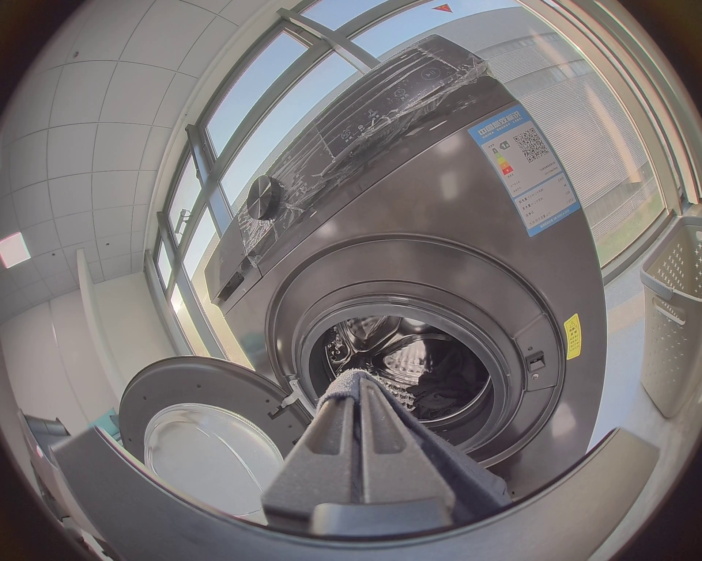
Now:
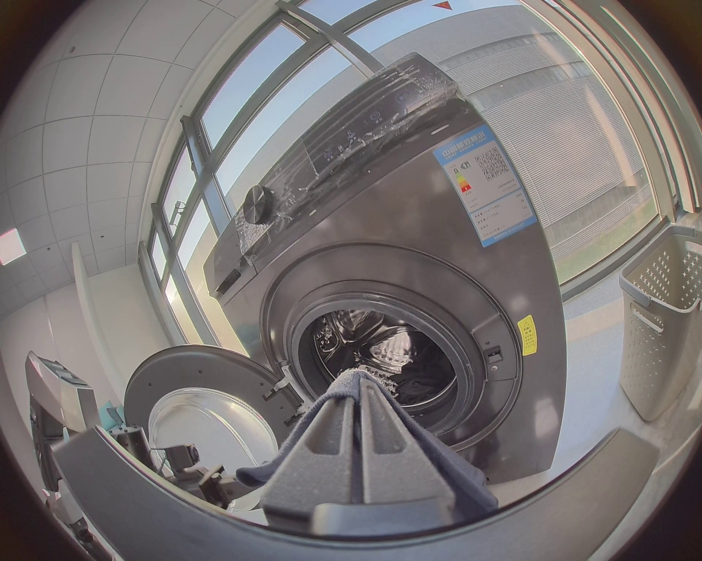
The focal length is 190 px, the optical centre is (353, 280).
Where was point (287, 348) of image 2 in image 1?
[296, 361]
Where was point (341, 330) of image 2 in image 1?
[352, 339]
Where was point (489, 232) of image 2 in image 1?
[535, 219]
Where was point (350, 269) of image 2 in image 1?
[373, 267]
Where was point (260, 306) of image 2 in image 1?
[265, 314]
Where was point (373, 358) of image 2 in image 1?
[386, 369]
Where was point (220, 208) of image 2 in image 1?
[225, 216]
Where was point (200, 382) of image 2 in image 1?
[199, 398]
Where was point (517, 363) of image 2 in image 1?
[560, 369]
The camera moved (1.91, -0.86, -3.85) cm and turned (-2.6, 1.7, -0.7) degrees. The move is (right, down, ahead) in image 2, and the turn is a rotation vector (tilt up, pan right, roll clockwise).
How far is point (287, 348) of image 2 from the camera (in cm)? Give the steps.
Match in image 1: (296, 361)
Lens distortion: small
With the camera's turn undone = (296, 361) rotated by (2.6, -1.7, 0.7) degrees = (290, 351)
Shift in x = 290 - 287 = 3 px, too small to triangulate
Estimated depth ~ 35.6 cm
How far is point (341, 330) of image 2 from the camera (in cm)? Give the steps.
Match in image 1: (352, 339)
Lens distortion: small
With the camera's turn undone = (352, 339) rotated by (2.6, -1.7, 0.7) degrees = (346, 330)
Shift in x = 346 - 341 = 5 px, too small to triangulate
Estimated depth ~ 66.1 cm
